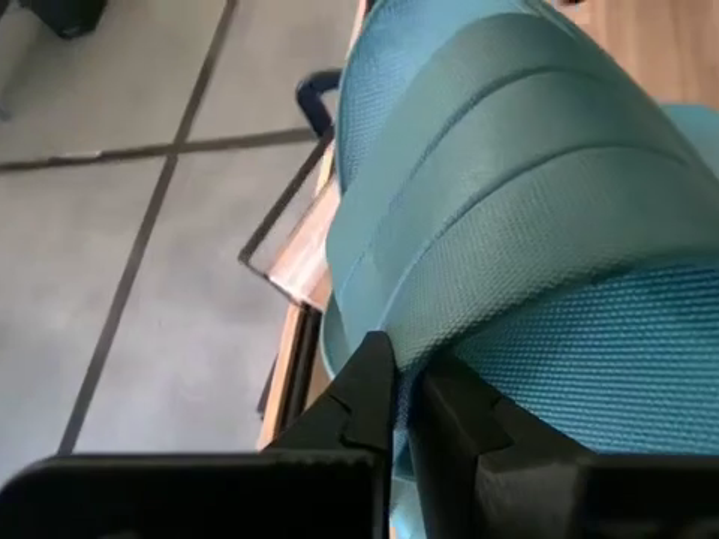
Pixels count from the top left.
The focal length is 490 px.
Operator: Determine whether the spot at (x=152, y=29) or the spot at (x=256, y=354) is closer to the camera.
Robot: spot at (x=256, y=354)
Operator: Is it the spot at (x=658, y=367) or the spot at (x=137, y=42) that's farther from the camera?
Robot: spot at (x=137, y=42)
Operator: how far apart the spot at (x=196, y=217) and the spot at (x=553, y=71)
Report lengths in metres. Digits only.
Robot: 2.03
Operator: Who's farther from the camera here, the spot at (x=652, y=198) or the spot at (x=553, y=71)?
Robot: spot at (x=553, y=71)
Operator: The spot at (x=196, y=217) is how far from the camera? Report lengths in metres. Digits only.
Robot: 2.00
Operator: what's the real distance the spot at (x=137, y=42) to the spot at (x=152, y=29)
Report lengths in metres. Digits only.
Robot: 0.12
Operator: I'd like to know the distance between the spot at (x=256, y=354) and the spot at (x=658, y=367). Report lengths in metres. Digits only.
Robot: 1.57
